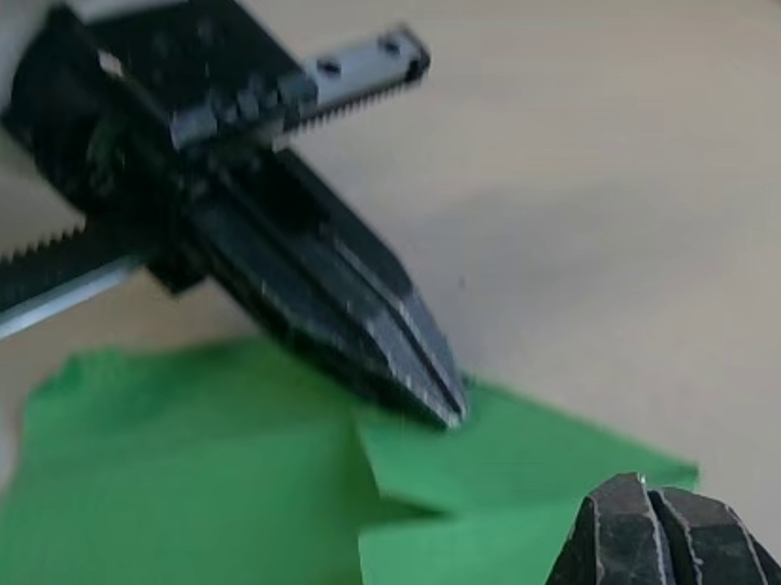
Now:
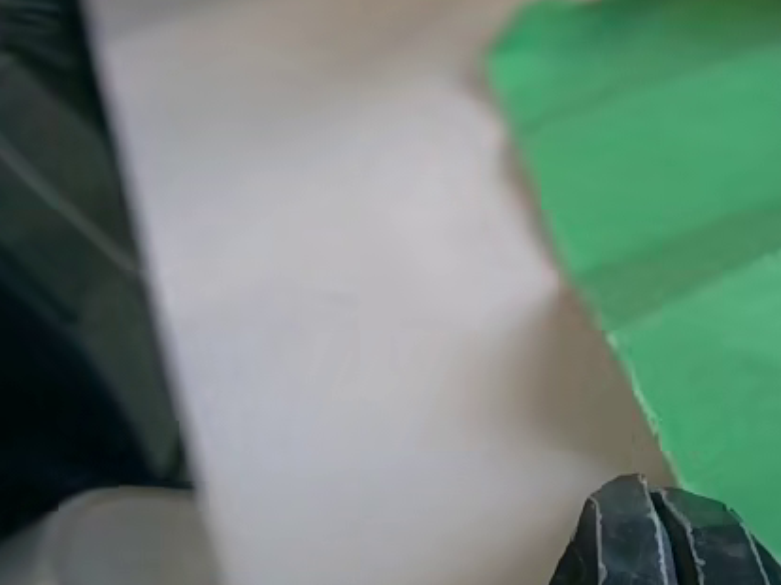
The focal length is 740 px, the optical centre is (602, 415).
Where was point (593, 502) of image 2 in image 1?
on the gripper
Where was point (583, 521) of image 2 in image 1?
on the gripper
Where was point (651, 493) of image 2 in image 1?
on the gripper
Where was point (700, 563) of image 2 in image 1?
on the gripper
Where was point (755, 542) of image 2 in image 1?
on the gripper
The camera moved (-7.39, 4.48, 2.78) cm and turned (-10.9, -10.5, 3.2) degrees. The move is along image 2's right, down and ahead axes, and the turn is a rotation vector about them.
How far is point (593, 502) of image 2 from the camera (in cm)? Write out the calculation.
In image 1: it moves with the camera, so can't triangulate
Estimated depth ≈ 8.5 cm
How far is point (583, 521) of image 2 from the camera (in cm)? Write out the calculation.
In image 1: it moves with the camera, so can't triangulate
Estimated depth ≈ 8.0 cm
